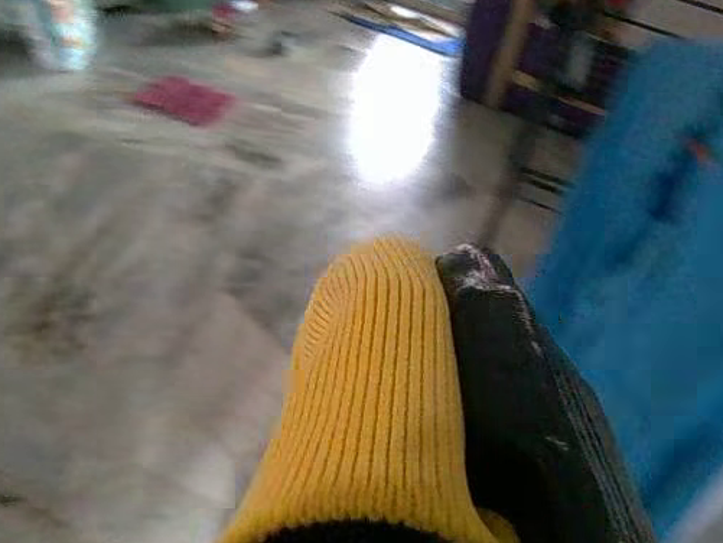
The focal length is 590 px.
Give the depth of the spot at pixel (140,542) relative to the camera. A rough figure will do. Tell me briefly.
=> Somewhere near 33 in.
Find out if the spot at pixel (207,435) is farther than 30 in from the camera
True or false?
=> True.
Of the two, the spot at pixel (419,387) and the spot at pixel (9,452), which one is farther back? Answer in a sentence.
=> It's the spot at pixel (9,452).
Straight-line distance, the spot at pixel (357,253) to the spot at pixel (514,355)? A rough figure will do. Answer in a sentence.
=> It comes to 1 in.
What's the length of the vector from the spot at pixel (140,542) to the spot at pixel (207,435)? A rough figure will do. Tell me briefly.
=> 7 in
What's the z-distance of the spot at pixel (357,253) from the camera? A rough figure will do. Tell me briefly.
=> Around 3 in.
